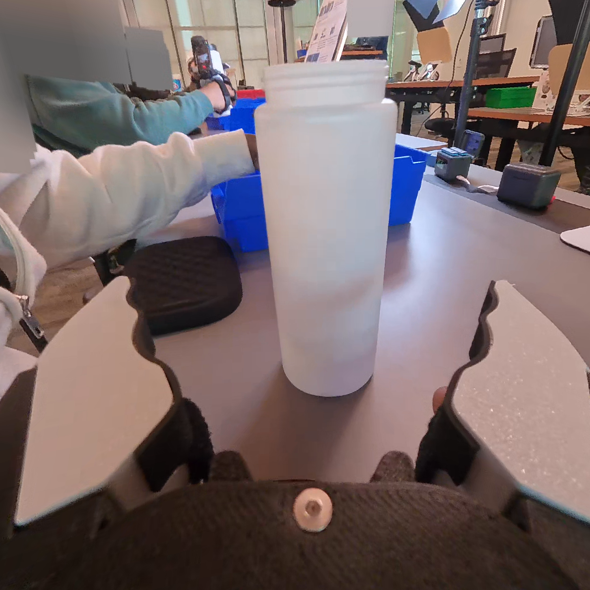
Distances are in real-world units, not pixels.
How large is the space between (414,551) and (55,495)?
5.8 cm

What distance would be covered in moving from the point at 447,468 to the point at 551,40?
3397mm

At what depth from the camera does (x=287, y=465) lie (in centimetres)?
20.0

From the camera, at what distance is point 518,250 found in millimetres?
399

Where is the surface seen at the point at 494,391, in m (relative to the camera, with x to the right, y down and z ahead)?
(0.046, 0.022, 0.073)

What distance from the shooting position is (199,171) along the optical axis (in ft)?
1.393

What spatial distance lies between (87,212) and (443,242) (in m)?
0.451

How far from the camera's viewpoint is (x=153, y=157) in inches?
16.34

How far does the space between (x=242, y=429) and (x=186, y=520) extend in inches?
7.12

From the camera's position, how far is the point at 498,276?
1.162ft

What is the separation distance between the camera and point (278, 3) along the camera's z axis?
451.0 centimetres

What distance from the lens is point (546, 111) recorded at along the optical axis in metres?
1.677

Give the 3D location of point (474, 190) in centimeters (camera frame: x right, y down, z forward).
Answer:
(34.6, -20.0, 59.9)

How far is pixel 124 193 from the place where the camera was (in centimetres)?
41.5

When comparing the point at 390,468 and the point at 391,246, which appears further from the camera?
the point at 391,246

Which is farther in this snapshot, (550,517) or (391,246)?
(391,246)

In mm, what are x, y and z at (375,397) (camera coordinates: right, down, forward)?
(59, 73, 235)

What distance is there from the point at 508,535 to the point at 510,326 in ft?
0.193

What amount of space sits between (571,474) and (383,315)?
0.838ft

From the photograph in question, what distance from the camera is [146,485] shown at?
0.069m
